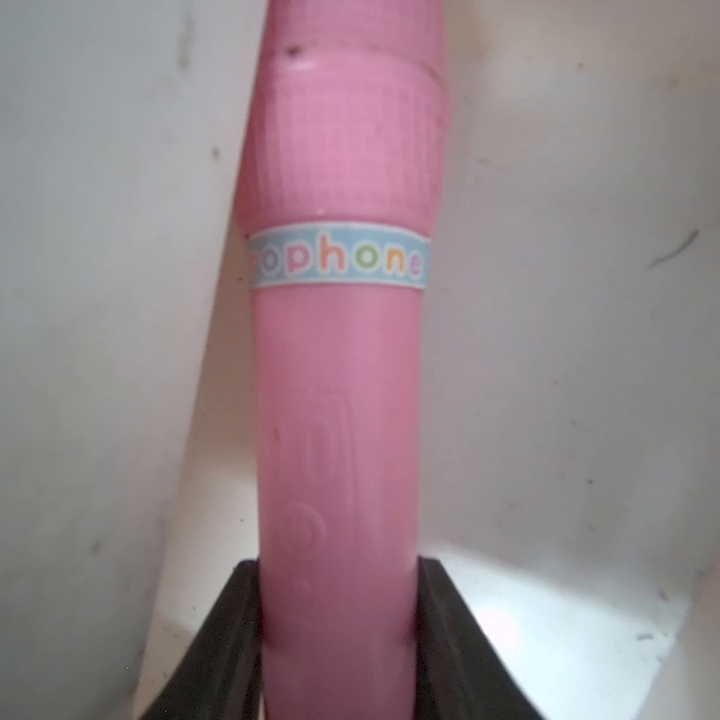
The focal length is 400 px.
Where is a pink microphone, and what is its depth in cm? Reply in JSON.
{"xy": [338, 374], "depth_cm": 7.1}
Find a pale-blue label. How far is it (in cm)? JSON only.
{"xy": [338, 258], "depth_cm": 6.9}
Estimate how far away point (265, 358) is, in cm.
7.6
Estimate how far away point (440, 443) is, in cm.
12.8
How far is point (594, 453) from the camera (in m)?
0.115
